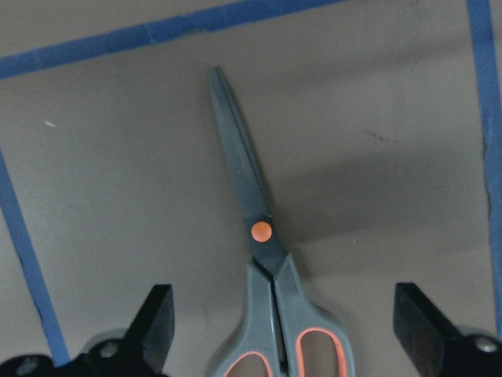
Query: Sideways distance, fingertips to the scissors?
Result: right: 0.2 cm
